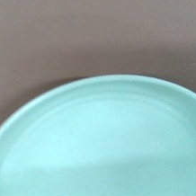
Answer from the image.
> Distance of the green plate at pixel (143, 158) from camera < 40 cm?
Yes.
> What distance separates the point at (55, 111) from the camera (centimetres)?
22.7 cm.
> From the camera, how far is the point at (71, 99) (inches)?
8.8 in.
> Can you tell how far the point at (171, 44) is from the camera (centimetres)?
23.8 cm.
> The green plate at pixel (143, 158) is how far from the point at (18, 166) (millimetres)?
89 mm.
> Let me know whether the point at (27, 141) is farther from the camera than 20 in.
No.
